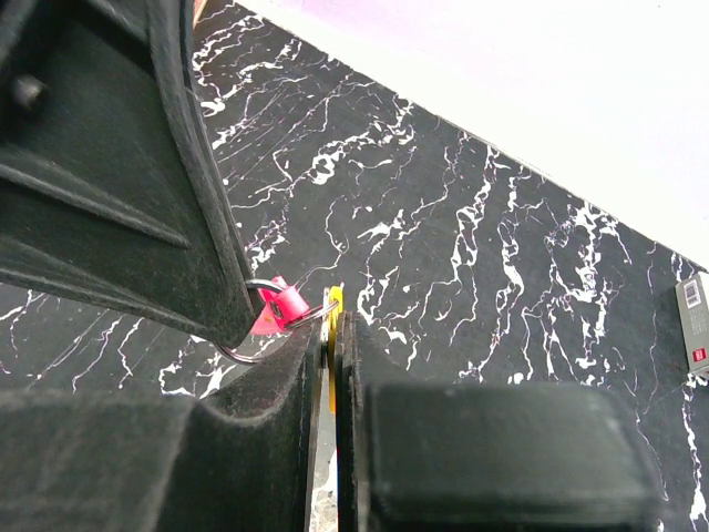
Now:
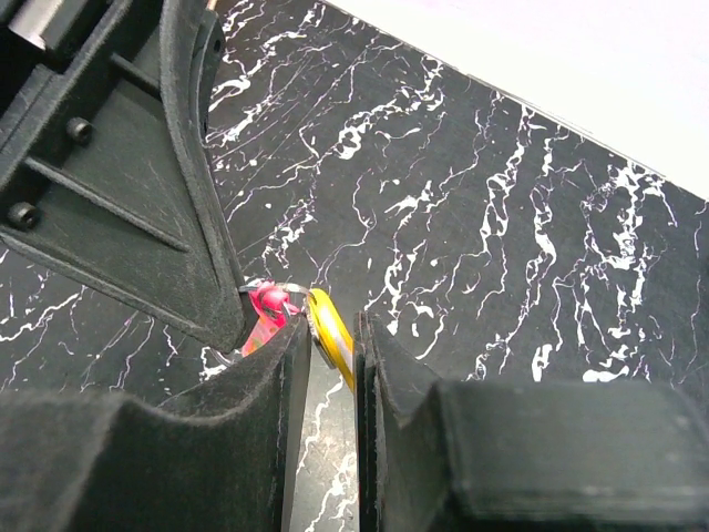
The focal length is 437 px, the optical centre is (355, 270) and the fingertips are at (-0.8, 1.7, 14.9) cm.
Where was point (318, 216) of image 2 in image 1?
[290, 238]
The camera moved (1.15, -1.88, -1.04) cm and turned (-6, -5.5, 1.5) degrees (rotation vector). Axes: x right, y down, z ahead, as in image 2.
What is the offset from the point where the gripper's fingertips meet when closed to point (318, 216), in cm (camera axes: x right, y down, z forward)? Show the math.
In image 1: (290, 238)
Lens distortion: small
Without the rotation = (290, 238) rotated by (6, 5.5, -1.5) degrees = (330, 193)
Shift in y = 193 - 216 = -23 px
Pixels from centre = 193 - 270 = -77 px
Depth = (focal length * move down - pixels from centre * move ahead) / shift = (437 * (-1.88) - (-77) * (-1.04)) / (-23) = (-821.56 - 80.08) / (-23) = -901.64 / (-23) = 39.2 cm
Right of the camera = (x - centre x) * depth / focal length = (318 - 355) * 39.2 / 437 = -3.3 cm
Down from the camera = (y - centre y) * depth / focal length = (216 - 270) * 39.2 / 437 = -4.8 cm
From the fingertips = (right, down, depth) - fingertips = (-3.3, -4.8, 39.2) - (-0.8, 1.7, 14.9) = (-2.5, -6.5, 24.3) cm
Is that point where the fingertips would close? no
